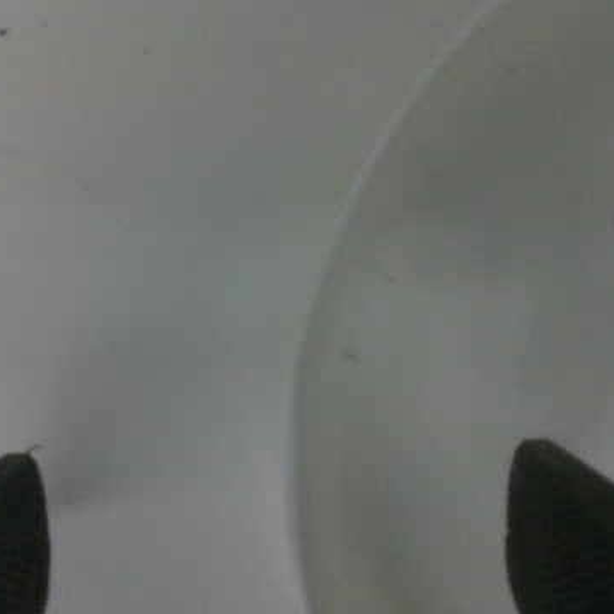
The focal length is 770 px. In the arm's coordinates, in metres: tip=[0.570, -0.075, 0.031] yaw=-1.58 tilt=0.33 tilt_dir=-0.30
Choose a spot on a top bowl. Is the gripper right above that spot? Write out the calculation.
Top bowl: pixel (556, 304)
Going straight down, the gripper lands at: (268, 457)
Error right in the image: about 0.056 m
Error up in the image: about 0.026 m
Image right, in the arm's axes = (cos(yaw), sin(yaw)) = (cos(-1.58), sin(-1.58)) = (-0.009, -1.000)
Image up, in the arm's axes = (-sin(yaw), cos(yaw)) = (1.000, -0.009)
Move = error right * image right + error up * image up = 0.056 * (-0.009, -1.000) + 0.026 * (1.000, -0.009) = (0.025, -0.056) m
New position = tip + move = (0.570, -0.075) + (0.025, -0.056) = (0.595, -0.131) m
Distance to move = sqrt(0.025^2 + (-0.056)^2) = 0.061 m
Lined up (within 0.02 m)? 0.061 >= 0.02, so no
